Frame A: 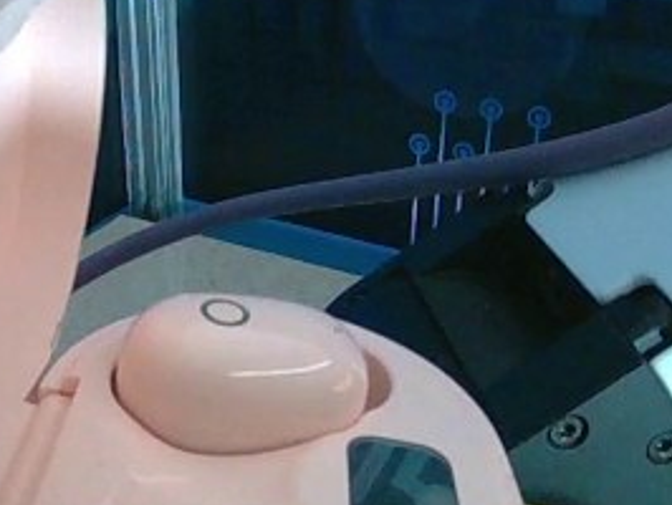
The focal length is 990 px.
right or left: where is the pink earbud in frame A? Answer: left
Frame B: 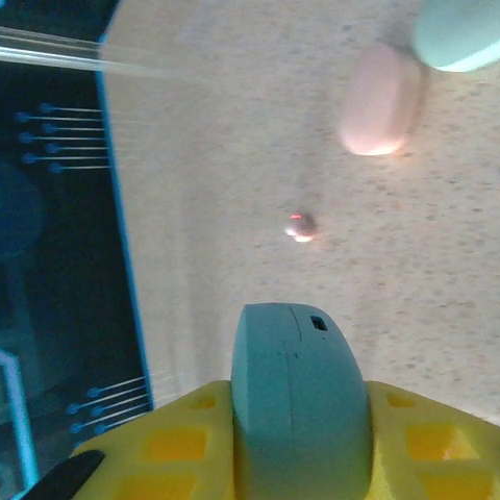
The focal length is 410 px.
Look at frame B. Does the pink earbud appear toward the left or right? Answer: right
